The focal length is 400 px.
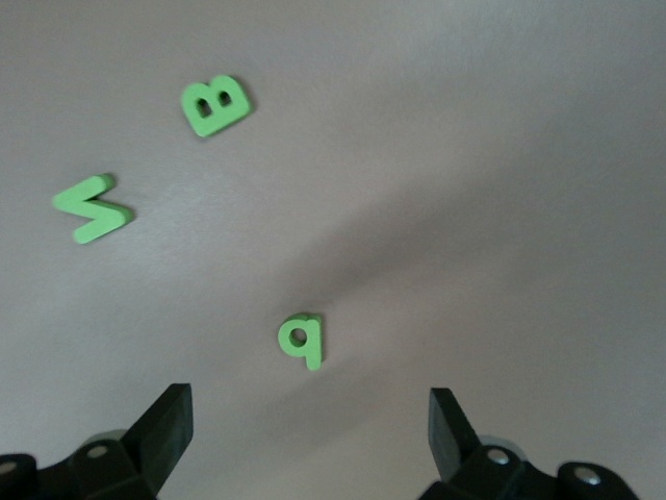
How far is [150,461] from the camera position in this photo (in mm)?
117

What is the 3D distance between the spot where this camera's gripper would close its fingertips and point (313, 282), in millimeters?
83

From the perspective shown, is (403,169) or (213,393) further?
(213,393)

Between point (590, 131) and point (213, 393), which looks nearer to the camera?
point (590, 131)

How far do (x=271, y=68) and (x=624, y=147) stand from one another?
0.625 ft

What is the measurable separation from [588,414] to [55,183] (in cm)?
34.6

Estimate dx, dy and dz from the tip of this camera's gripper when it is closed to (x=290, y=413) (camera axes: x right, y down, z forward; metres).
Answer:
(-0.018, 0.038, 0.091)

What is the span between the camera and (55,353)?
249mm

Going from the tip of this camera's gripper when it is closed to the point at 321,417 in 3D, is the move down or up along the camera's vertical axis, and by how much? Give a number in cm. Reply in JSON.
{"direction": "down", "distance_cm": 4.1}

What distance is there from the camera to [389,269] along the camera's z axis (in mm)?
231

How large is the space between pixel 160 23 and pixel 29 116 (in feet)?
0.287

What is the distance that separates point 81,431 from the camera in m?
0.262

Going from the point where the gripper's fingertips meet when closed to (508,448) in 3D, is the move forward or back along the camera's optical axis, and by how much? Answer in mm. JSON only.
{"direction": "back", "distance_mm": 59}

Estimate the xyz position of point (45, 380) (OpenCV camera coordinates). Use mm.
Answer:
(-185, 80, 254)

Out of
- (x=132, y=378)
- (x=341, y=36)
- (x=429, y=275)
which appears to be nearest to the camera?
(x=341, y=36)

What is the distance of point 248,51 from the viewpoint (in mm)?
205

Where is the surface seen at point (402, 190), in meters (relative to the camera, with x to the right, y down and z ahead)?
(0.036, -0.035, 0.220)

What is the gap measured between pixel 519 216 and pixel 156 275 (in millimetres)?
209

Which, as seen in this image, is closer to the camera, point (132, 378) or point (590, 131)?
point (590, 131)

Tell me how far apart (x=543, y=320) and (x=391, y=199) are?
0.116 m

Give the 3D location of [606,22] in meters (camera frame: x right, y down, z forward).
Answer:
(0.133, -0.114, 0.198)

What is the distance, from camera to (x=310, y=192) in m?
0.221

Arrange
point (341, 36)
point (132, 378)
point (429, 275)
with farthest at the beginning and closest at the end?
point (132, 378), point (429, 275), point (341, 36)

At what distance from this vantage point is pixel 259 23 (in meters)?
0.201

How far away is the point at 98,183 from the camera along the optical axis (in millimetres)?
216

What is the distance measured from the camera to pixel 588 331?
0.779 ft

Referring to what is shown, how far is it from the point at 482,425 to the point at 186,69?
10.63 inches
